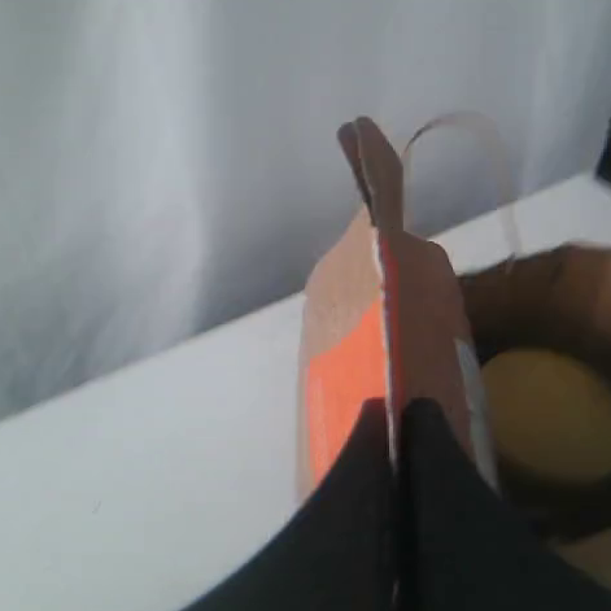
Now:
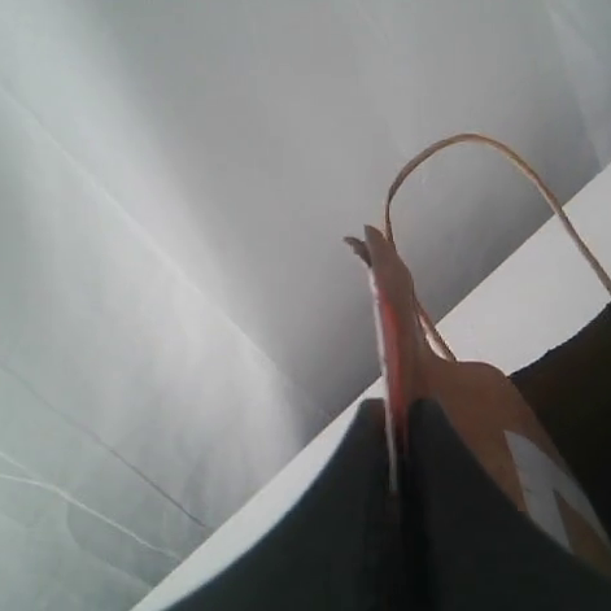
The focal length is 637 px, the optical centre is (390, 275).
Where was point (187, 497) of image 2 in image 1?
[84, 336]
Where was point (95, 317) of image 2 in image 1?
[78, 150]
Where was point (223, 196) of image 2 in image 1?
[225, 95]
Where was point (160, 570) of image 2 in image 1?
[34, 390]
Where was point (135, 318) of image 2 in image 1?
[110, 165]
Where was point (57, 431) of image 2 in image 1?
[3, 234]
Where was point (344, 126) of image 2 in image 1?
[340, 81]
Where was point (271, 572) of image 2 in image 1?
on the gripper
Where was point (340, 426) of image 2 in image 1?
[245, 319]
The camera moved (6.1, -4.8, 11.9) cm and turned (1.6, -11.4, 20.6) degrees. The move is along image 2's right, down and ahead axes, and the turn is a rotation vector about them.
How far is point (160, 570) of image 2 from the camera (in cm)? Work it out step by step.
In image 1: (34, 390)
Lens distortion: small
With the camera's turn undone = (34, 390) rotated by (-1.6, 11.4, -20.6) degrees = (241, 487)
Parallax in y = 487 - 570 = -83 px
Pixels from centre = 487 - 275 = 212 px
Depth = (focal length * move down - pixels from centre * move ahead) / parallax = (637 * (-4.8) - 212 * 11.9) / (-83) = (-3057.6 - 2522.8) / (-83) = -5580.4 / (-83) = 67.2 cm
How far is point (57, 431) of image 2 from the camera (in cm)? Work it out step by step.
In image 1: (3, 234)
Lens distortion: small
With the camera's turn undone = (3, 234) rotated by (-1.6, 11.4, -20.6) degrees = (169, 359)
Parallax in x = 169 - 57 = 112 px
Pixels from centre = 169 - 390 = -221 px
Depth = (focal length * move right - pixels from centre * move ahead) / parallax = (637 * 6.1 - (-221) * 11.9) / 112 = (3885.7 - (-2629.9)) / 112 = 6515.6 / 112 = 58.2 cm
